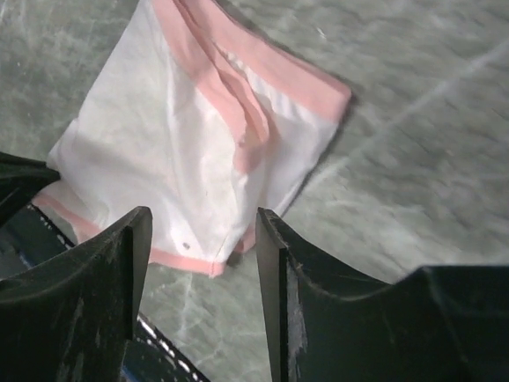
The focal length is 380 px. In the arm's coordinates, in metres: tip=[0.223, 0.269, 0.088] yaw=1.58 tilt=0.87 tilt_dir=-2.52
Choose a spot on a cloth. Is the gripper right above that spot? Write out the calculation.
Cloth: at (194, 140)
Where the gripper would land: (285, 180)
Error right in the image ≈ -0.057 m
Error up in the image ≈ 0.020 m
Image right, in the arm's axes = (cos(yaw), sin(yaw)) = (cos(1.58), sin(1.58)) = (-0.009, 1.000)
Image up, in the arm's axes = (-sin(yaw), cos(yaw)) = (-1.000, -0.009)
Move = error right * image right + error up * image up = -0.057 * (-0.009, 1.000) + 0.020 * (-1.000, -0.009) = (-0.019, -0.057) m
Target = tip + move = (0.223, 0.269) + (-0.019, -0.057) = (0.204, 0.212) m
Length of the move = sqrt((-0.019)^2 + (-0.057)^2) = 0.060 m
Lined up (within 0.02 m)? 0.060 >= 0.02, so no
